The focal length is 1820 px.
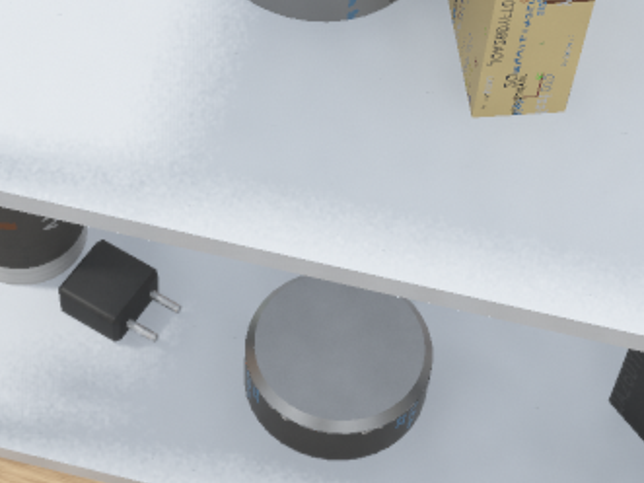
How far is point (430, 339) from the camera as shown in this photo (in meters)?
0.828

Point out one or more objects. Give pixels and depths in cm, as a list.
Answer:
- can (337, 369): 81.3 cm
- charger (111, 293): 84.5 cm

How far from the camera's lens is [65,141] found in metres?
0.657

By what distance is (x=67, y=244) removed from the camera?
0.858 meters

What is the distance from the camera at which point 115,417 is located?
83.2 centimetres

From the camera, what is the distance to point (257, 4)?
27.14 inches

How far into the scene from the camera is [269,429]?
824mm
